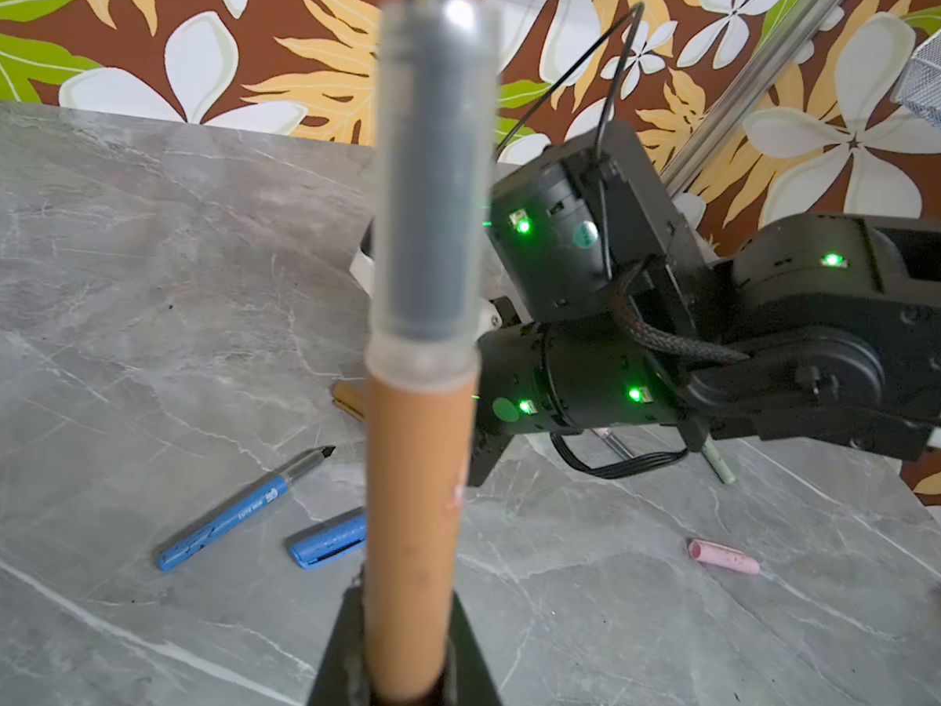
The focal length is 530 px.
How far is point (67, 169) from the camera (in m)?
0.438
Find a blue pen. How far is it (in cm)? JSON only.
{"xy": [309, 460], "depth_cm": 35.4}
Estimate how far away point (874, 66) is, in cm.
63.5
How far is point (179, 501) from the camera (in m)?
0.313
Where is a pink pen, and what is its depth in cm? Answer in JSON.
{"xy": [717, 554], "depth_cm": 41.6}
